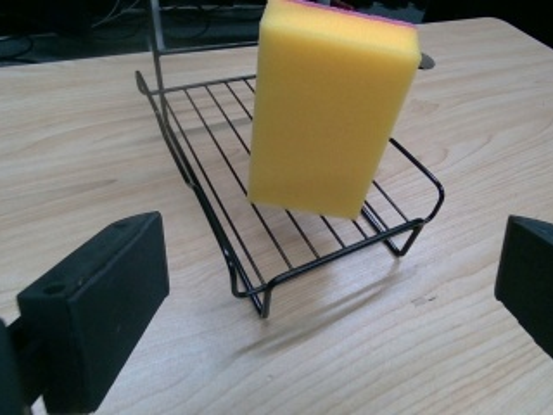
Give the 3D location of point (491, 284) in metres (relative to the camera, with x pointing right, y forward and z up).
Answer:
(0.150, 0.254, -0.054)

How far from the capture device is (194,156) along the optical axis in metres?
0.303

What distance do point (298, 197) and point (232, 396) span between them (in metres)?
0.112

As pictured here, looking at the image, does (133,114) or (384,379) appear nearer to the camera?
(384,379)

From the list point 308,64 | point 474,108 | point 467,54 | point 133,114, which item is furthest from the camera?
point 467,54

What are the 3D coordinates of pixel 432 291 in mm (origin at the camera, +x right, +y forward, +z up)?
(105, 246, -56)

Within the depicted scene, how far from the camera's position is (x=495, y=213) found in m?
0.299

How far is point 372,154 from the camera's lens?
0.192 metres

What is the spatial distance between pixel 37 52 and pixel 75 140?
5.277ft

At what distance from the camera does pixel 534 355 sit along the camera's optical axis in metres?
0.223

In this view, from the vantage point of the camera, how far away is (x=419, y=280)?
0.250 metres

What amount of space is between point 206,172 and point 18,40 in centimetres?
178.3

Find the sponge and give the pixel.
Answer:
(329, 108)

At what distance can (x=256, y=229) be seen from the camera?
0.264m

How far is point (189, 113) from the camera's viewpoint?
0.341 meters

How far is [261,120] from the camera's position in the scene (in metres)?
0.186

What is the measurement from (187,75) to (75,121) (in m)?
0.118

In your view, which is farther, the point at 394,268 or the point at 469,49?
the point at 469,49
